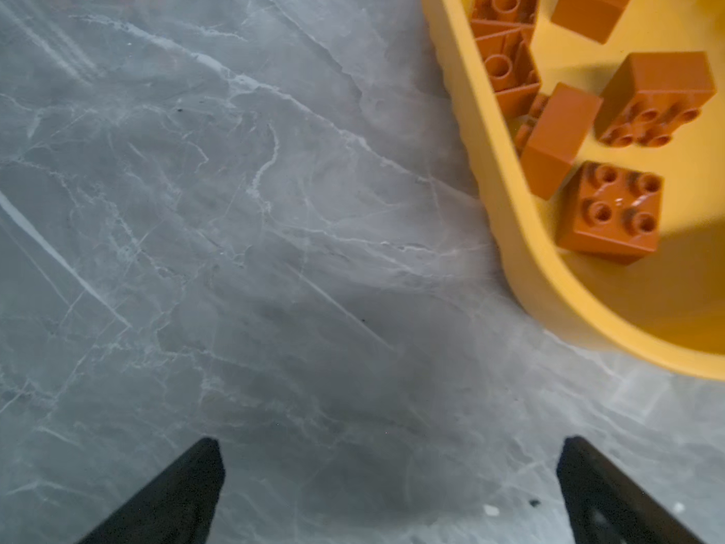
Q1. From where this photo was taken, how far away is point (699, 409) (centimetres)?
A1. 12.8 centimetres

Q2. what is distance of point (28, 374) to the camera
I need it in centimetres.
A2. 18.0 centimetres

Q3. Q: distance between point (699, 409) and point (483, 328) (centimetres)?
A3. 9.0 centimetres

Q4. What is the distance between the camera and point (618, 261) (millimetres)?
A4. 141 millimetres

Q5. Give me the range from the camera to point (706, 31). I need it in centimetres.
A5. 16.1 centimetres

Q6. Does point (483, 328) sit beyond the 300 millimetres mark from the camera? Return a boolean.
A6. False

